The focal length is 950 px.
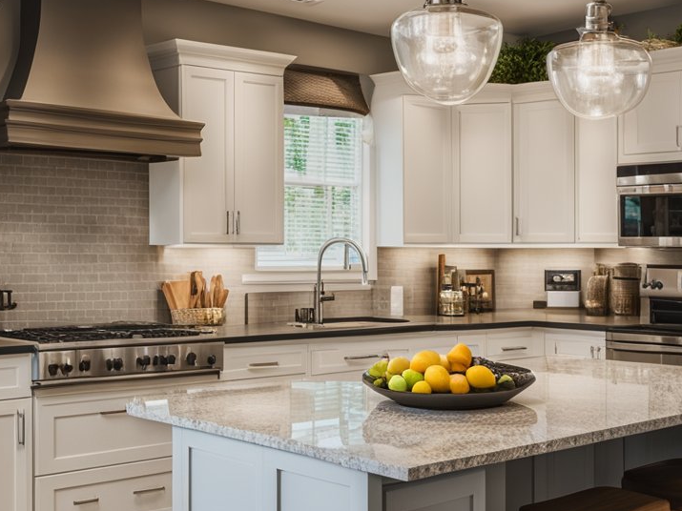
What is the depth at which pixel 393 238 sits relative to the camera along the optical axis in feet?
19.5

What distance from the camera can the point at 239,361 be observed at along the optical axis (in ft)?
15.5

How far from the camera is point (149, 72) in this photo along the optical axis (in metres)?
4.81

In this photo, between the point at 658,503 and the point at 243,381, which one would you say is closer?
the point at 658,503

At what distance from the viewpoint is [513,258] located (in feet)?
21.6

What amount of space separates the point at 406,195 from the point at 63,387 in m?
2.53

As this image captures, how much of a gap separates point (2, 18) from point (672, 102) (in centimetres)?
353

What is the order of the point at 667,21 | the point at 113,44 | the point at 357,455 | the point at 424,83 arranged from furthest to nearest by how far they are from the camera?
the point at 667,21 → the point at 113,44 → the point at 424,83 → the point at 357,455

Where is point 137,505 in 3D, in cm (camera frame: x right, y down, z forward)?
(-93, 115, 441)

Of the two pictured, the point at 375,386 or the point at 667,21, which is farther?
the point at 667,21

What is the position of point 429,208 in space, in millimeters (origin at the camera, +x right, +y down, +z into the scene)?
(558, -296, 5977)

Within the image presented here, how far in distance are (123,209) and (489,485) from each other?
330cm

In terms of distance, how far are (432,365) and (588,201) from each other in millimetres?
3353

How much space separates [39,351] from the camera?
13.3 ft

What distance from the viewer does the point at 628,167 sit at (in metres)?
5.48

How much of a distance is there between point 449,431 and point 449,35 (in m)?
1.03

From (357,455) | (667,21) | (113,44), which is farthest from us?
(667,21)

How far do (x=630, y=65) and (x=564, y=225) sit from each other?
294 centimetres

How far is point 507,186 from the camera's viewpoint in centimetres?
605

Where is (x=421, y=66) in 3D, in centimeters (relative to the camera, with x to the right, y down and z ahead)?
(22, -51, 256)

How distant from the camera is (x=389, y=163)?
598cm

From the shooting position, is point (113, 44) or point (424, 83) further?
point (113, 44)

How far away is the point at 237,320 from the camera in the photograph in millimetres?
5523
